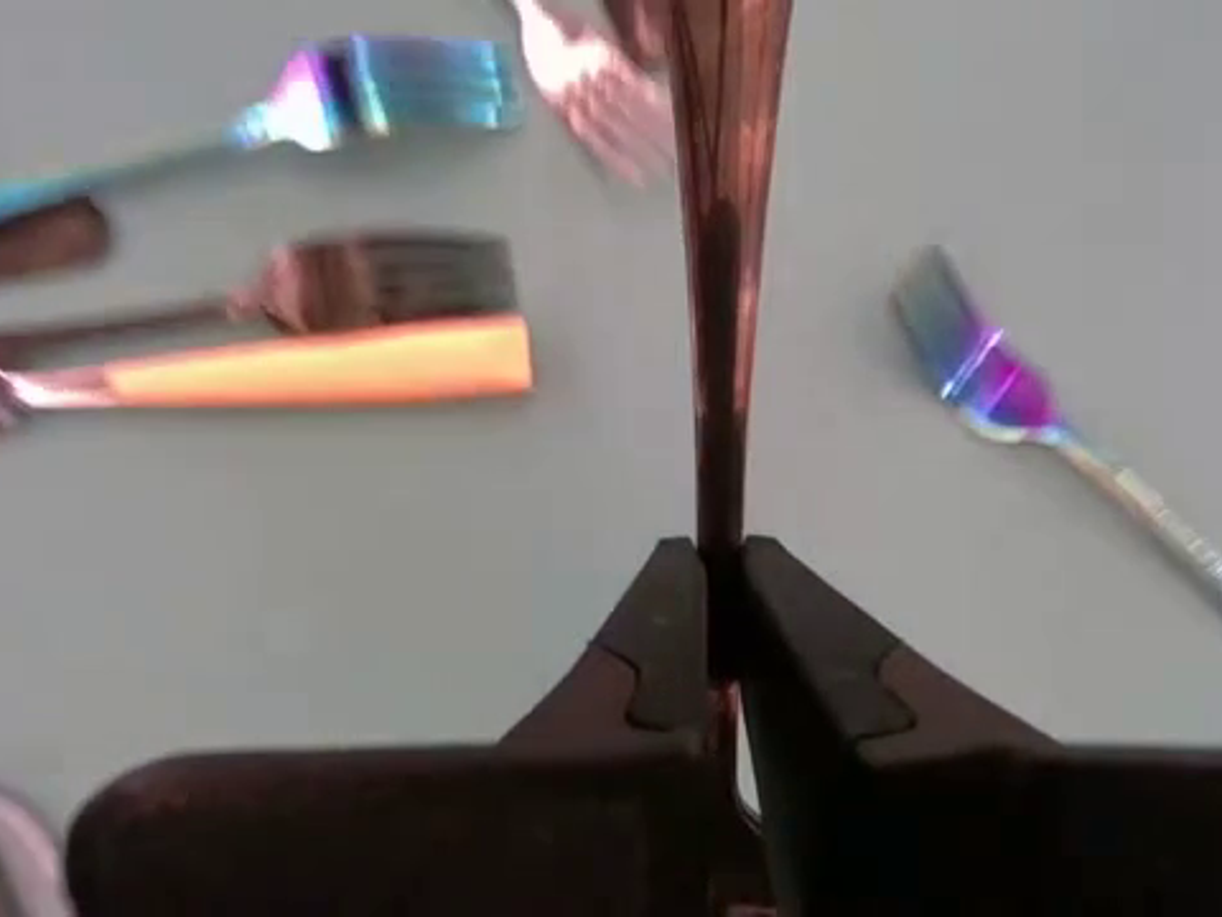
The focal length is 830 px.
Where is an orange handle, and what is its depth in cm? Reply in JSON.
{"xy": [421, 360], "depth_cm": 22.5}
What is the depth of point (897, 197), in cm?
25.4
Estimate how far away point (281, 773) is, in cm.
3.6
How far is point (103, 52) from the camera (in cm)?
23.6
